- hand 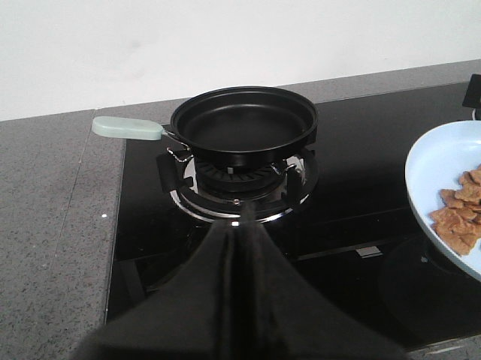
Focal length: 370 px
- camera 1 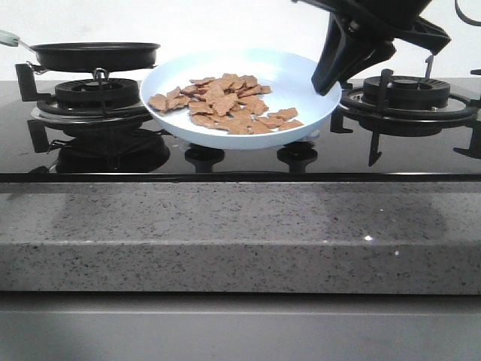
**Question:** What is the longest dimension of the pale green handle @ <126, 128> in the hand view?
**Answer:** Estimated 65 mm.

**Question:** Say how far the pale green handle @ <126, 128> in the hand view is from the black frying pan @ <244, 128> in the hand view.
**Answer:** It comes to 155 mm.

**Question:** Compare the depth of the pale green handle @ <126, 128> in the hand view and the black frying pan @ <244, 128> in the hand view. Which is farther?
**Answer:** The more distant is the black frying pan.

